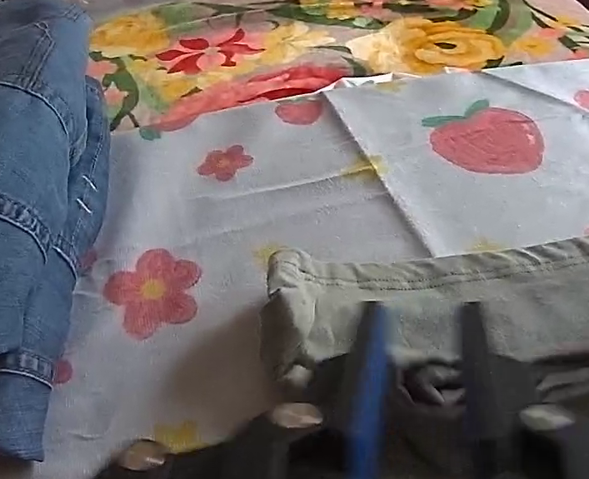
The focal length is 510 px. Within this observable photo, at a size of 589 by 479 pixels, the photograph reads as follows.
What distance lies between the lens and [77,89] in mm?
258

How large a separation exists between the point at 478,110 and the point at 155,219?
218 millimetres

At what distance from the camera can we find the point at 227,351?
0.739ft

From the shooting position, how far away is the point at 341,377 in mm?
93

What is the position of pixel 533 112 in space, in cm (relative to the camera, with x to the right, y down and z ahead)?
(16.0, -8.6, 31.6)

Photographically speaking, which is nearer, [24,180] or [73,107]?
[24,180]

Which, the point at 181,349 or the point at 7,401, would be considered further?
the point at 181,349

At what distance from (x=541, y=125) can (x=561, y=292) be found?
14.6 cm

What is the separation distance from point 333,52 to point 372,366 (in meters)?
0.936

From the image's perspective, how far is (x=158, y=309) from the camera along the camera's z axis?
246mm

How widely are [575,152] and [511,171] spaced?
0.050m

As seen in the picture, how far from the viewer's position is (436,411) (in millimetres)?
163

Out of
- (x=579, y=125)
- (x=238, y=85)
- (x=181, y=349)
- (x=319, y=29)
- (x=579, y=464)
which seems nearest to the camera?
(x=579, y=464)

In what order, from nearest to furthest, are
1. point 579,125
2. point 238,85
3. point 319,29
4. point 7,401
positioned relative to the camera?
point 7,401
point 579,125
point 238,85
point 319,29

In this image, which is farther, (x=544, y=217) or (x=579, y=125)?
(x=579, y=125)

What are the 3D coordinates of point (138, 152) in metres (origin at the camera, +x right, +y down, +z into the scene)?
(-0.106, -0.055, 0.333)

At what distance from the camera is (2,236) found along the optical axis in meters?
0.182

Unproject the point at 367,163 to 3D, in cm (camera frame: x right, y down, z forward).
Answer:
(4.2, -4.4, 29.7)

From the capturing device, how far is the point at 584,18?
3.359ft

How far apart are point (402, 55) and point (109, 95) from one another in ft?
1.843

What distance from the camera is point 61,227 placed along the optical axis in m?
0.228

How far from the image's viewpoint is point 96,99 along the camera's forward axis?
31.5 centimetres

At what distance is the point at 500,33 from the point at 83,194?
968 mm
